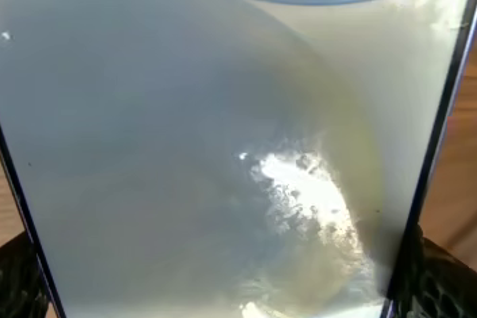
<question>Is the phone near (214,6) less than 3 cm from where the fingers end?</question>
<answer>no</answer>
